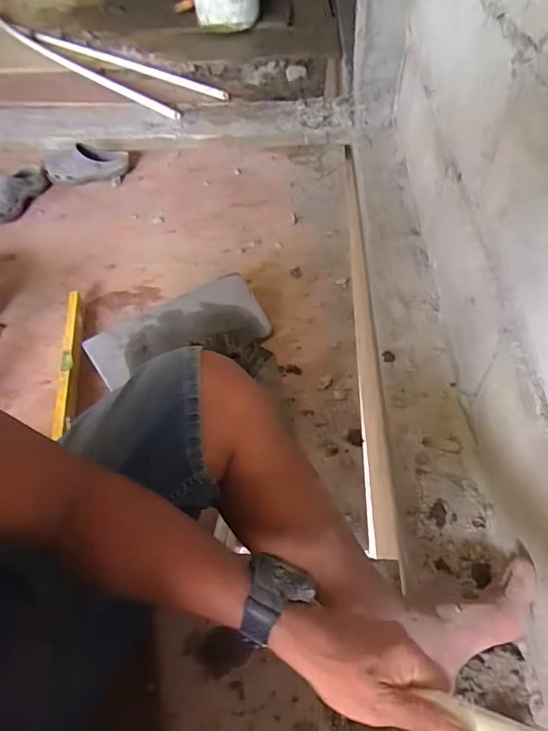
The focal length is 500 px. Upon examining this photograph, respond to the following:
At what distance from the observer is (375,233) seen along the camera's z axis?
122.5cm

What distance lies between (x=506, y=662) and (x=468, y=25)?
0.929 meters

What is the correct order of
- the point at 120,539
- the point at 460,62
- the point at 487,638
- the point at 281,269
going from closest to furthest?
the point at 120,539, the point at 487,638, the point at 460,62, the point at 281,269

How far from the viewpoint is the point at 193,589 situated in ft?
1.233

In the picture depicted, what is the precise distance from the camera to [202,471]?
1.556 feet

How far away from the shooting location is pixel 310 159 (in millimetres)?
1459

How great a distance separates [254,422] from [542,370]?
0.315 meters

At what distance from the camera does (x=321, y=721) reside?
0.548 metres

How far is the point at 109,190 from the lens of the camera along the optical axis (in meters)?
1.454

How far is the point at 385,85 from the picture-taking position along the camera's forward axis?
1.355 metres

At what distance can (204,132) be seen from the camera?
1619 millimetres

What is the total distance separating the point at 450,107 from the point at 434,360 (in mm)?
522

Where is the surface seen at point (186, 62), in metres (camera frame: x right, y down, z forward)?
(-0.354, -1.222, 2.051)

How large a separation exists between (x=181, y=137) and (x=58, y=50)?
100.5cm

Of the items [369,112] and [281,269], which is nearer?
[281,269]

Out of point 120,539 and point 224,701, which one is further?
point 224,701

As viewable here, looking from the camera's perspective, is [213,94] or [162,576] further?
[213,94]

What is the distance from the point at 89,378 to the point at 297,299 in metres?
0.453

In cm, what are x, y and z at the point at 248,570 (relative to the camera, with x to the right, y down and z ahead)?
(-2.0, 15.9, 37.9)

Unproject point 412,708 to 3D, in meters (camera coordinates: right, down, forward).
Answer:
(0.092, 0.230, 0.323)

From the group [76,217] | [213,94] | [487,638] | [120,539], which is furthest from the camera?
[213,94]

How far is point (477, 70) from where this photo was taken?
2.798 ft

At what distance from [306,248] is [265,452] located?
754 mm
